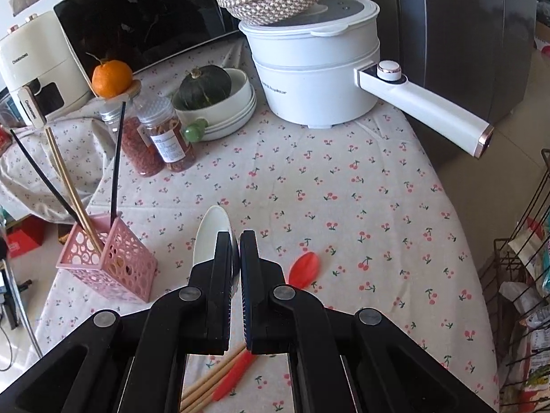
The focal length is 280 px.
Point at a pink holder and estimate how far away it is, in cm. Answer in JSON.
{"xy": [124, 271], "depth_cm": 27.6}
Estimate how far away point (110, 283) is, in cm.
26.8
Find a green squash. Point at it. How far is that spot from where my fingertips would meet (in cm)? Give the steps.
Where the fingertips would meet: at (239, 245), depth ≈ 12.9 cm
Green squash: at (206, 85), depth ≈ 46.1 cm
Forward = object depth - fingertip depth = 46.1 - 12.9 = 33.2 cm
Right of the fingertips ≈ -5.4 cm
Down from the fingertips ≈ -18.1 cm
Straight-line distance = sqrt(forward^2 + right^2 + down^2) = sqrt(33.2^2 + (-5.4)^2 + (-18.1)^2) = 38.2 cm
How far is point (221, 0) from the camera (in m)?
0.340
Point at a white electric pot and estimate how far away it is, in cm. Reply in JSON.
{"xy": [321, 71], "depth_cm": 35.7}
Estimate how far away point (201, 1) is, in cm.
52.3
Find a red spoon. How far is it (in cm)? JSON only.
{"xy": [303, 271], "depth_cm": 27.7}
